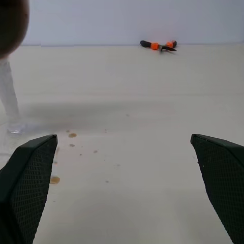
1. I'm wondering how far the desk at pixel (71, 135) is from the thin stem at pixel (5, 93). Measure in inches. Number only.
3.1
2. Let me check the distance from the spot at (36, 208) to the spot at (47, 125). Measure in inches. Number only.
6.7
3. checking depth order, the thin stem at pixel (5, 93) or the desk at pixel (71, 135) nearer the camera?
thin stem
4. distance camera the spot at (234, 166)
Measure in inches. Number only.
3.0
